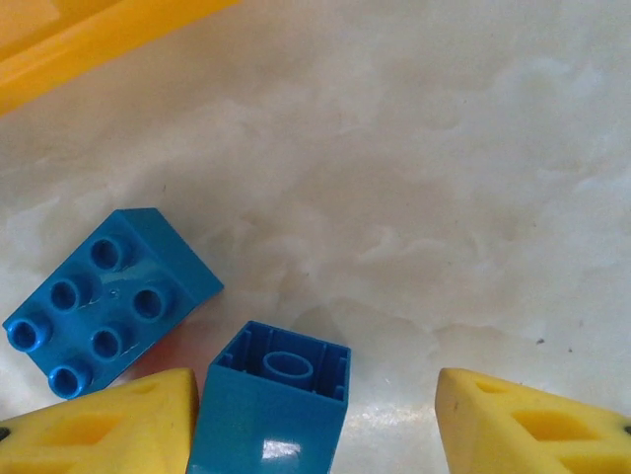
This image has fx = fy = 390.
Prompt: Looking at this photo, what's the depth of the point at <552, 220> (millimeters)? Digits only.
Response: 103

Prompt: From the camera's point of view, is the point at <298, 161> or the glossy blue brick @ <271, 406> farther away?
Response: point at <298, 161>

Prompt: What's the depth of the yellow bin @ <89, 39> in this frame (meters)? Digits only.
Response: 0.106

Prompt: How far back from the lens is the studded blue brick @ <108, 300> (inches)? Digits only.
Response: 3.9

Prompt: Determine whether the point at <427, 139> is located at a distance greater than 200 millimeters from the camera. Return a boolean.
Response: False

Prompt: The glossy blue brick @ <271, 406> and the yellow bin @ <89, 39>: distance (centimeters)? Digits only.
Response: 10.8

